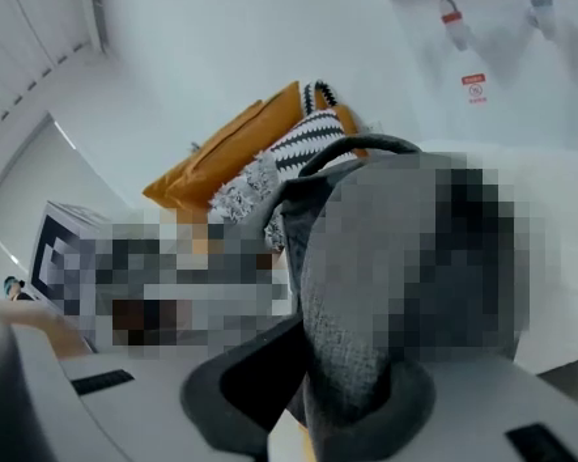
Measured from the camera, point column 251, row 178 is 18.5 inches away.
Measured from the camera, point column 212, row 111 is 48.5 inches away.
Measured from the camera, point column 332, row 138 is 21.3 inches away.
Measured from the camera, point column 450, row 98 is 7.6 inches away.
